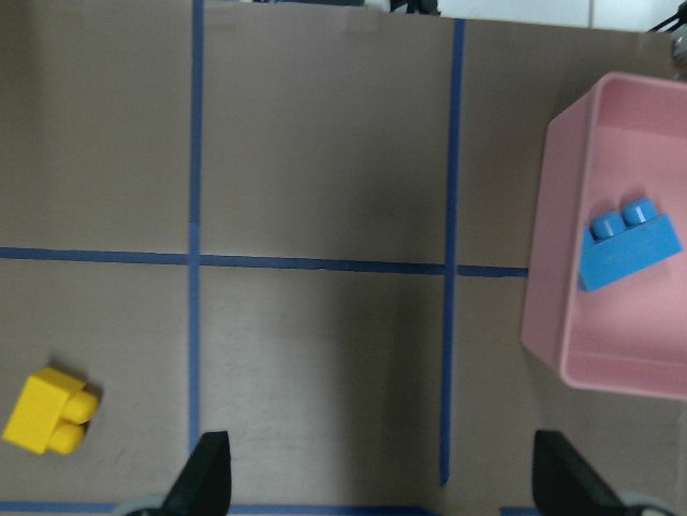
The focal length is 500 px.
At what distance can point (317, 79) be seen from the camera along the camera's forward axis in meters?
0.461

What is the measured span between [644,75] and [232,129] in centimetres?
39.5

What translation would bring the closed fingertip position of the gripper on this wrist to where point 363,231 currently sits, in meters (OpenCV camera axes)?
(0.004, -0.084, 0.309)

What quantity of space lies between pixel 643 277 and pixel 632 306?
0.030 m

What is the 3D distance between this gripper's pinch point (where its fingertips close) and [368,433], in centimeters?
33.7

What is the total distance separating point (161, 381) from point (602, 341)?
42.5 cm

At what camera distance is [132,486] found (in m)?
0.472

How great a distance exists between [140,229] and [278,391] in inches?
7.82

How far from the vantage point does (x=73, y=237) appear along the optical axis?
45.7 centimetres

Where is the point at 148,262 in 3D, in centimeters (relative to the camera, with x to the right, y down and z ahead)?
(-18.3, 0.3, 46.0)

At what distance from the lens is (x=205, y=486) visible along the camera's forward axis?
120 mm

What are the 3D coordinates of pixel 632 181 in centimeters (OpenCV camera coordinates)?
(27.6, -7.6, 47.9)

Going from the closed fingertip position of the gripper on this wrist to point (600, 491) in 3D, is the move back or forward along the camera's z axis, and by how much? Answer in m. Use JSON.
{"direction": "back", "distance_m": 0.048}

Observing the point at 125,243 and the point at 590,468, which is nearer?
the point at 590,468

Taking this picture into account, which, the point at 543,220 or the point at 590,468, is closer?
the point at 590,468

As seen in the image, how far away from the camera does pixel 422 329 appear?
0.476m

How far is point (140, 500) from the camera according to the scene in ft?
1.544

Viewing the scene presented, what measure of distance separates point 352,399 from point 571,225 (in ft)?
0.821

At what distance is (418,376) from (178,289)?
241 mm

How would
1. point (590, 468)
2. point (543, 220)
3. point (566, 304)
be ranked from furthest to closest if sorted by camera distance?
point (543, 220) > point (566, 304) > point (590, 468)

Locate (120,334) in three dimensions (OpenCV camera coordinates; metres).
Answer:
(-0.210, 0.070, 0.463)

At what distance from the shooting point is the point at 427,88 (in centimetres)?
46.6

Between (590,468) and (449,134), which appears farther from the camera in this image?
(449,134)

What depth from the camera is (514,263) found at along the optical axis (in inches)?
18.83

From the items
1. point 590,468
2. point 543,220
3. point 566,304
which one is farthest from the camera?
point 543,220

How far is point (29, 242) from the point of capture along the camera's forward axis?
45.5 cm

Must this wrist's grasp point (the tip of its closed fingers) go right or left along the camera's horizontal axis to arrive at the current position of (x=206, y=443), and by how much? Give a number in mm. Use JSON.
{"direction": "left", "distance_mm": 51}
